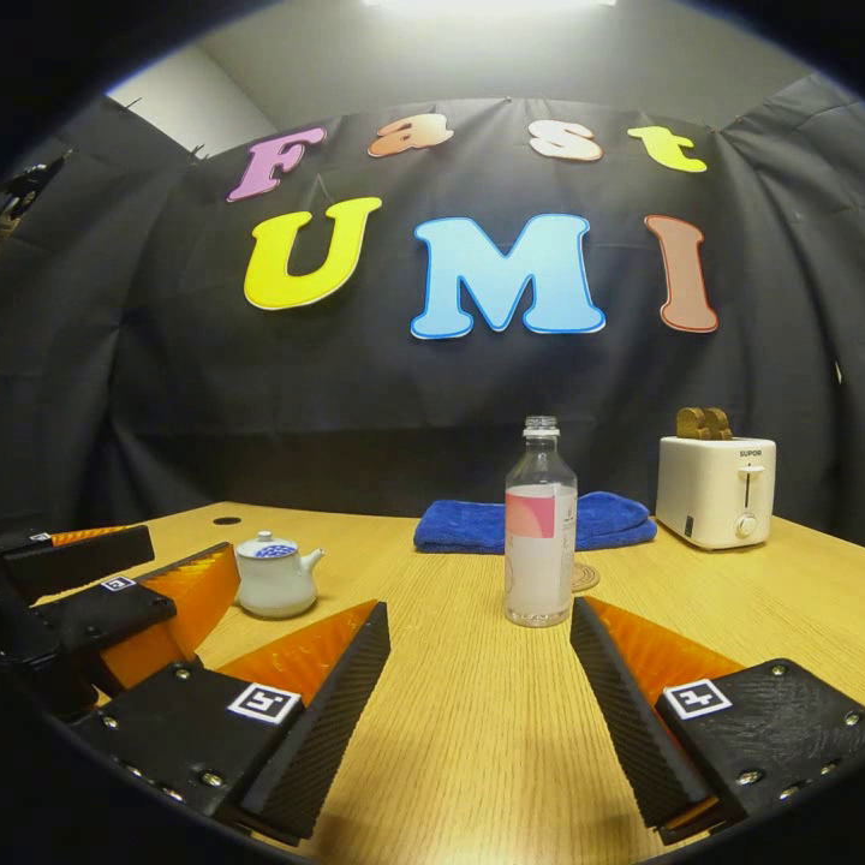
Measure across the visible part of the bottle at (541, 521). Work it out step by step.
Real size ≈ 5.3 cm
Opposite edges: (506, 521), (574, 521)
Size in pixels = 574 - 506 = 68 px
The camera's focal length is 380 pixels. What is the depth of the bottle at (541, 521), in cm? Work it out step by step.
Distance = focal length · real size / size in pixels = 380 · 5.3 / 68 = 29.6 cm
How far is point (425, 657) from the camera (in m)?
0.239
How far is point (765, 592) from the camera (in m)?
0.279
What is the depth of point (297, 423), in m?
0.679
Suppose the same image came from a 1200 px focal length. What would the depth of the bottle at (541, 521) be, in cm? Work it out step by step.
Distance = focal length · real size / size in pixels = 1200 · 5.3 / 68 = 93.5 cm
